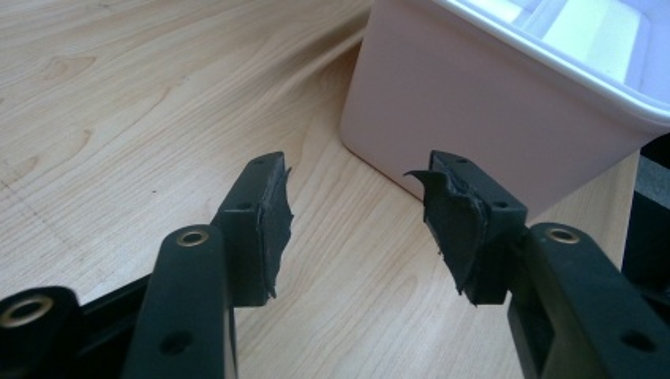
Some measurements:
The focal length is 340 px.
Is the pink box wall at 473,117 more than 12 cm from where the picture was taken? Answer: Yes
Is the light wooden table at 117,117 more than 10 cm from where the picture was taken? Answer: Yes
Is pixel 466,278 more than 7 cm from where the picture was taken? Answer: Yes
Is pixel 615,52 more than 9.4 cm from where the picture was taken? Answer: Yes
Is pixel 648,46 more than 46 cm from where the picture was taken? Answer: No
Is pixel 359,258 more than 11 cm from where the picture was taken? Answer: Yes
